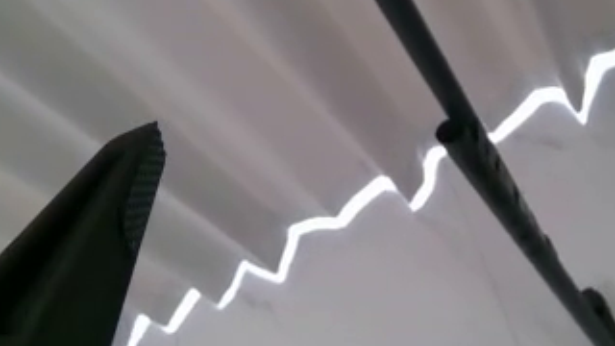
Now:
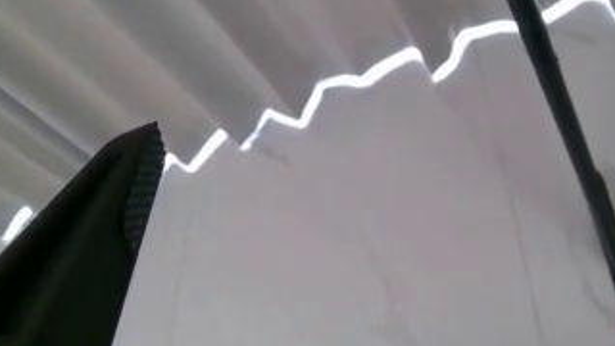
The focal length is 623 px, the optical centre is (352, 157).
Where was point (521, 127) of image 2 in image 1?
[507, 247]
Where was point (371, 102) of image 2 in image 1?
[351, 243]
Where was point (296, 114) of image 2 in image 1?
[273, 267]
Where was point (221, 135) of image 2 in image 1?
[196, 294]
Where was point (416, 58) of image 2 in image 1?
[388, 188]
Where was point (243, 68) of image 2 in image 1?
[210, 226]
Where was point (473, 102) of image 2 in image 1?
[452, 225]
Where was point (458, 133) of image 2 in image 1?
[443, 261]
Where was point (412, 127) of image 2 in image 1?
[395, 260]
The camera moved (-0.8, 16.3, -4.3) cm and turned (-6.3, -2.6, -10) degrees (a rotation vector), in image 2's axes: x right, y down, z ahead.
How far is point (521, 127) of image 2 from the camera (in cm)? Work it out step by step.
In image 1: (507, 247)
Lens distortion: small
Without the rotation = (507, 247) rotated by (6.3, 2.6, 10) degrees = (523, 207)
Parallax in y = 207 − 127 = 80 px
Pixels from centre = 207 − 157 = 50 px
Depth = (focal length × move down − pixels from centre × move ahead) / parallax = (623 × 16.3 − 50 × (-4.3)) / 80 = (10154.9 − (-215)) / 80 = 10369.9 / 80 = 129.6 cm
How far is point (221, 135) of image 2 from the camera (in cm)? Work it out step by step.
In image 1: (196, 294)
Lens distortion: small
Without the rotation = (196, 294) rotated by (6.3, 2.6, 10) degrees = (213, 197)
Parallax in y = 197 − 135 = 62 px
Pixels from centre = 197 − 157 = 40 px
Depth = (focal length × move down − pixels from centre × move ahead) / parallax = (623 × 16.3 − 40 × (-4.3)) / 62 = (10154.9 − (-172)) / 62 = 10326.9 / 62 = 166.6 cm
